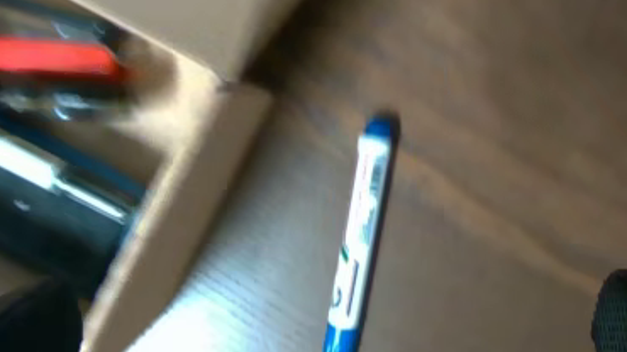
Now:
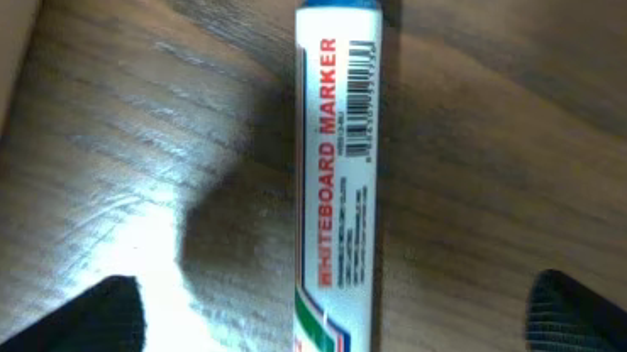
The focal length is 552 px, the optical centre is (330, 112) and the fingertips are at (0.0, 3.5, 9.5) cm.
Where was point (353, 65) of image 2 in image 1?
[376, 163]
